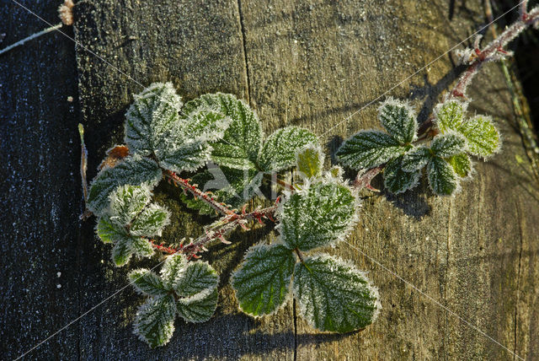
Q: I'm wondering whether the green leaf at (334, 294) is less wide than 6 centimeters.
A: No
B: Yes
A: B
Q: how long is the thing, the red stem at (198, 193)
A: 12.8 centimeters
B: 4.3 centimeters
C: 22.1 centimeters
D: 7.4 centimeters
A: B
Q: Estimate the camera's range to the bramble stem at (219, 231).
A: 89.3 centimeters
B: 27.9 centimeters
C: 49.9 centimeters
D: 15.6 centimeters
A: B
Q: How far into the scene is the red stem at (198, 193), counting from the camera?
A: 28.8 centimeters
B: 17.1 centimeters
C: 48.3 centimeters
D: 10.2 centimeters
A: A
